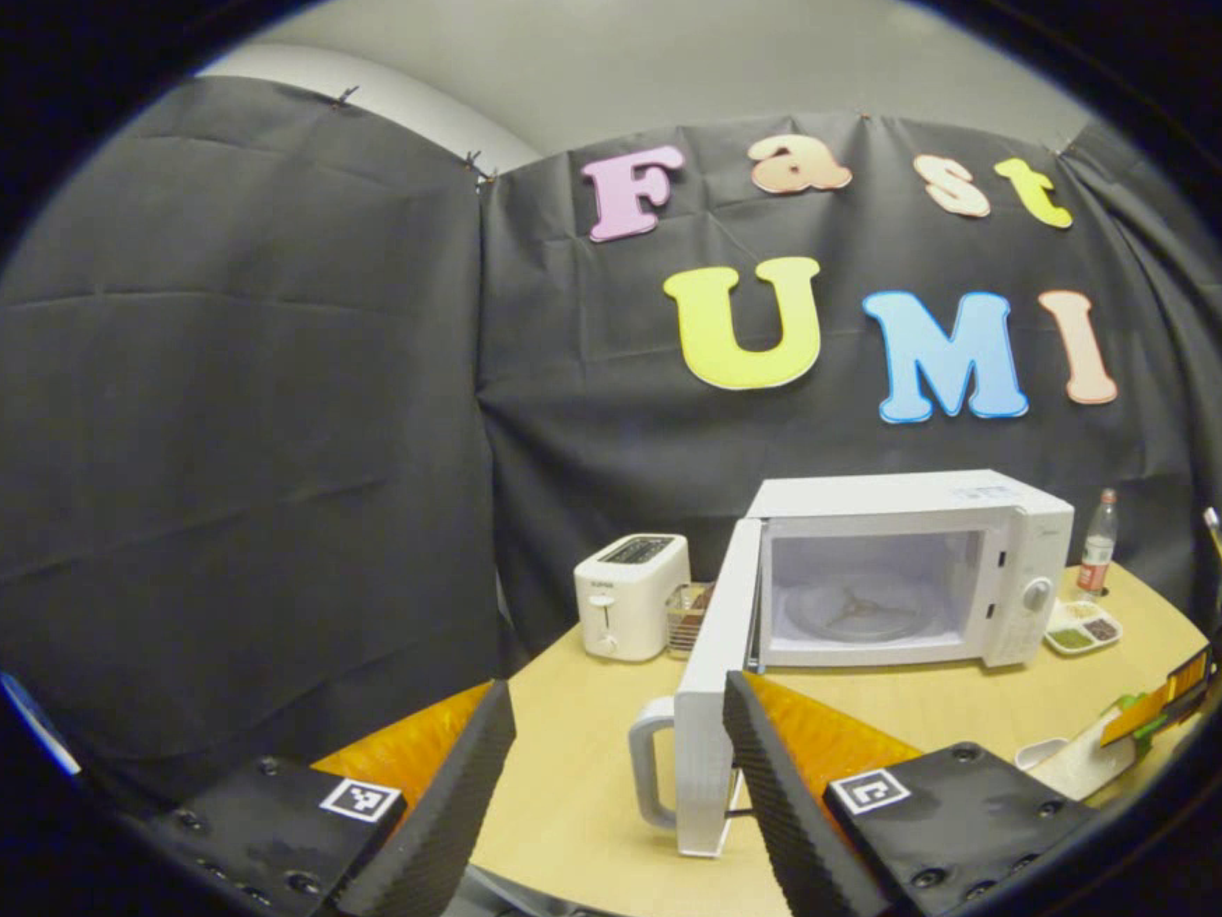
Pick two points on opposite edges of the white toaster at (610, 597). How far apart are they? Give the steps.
Actual size ~ 14.4 cm
Edges: (576, 597), (669, 597)
Apparent size = 669 - 576 = 93 px
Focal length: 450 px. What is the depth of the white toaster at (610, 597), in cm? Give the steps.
Distance from the camera = focal length * actual size / apparent size = 450 * 14.4 / 93 = 69.7 cm
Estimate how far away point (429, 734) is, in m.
0.10
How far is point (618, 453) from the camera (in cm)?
101.0
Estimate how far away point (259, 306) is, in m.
0.57
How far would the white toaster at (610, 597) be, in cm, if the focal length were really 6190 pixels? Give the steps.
Distance from the camera = focal length * actual size / apparent size = 6190 * 14.4 / 93 = 958.5 cm
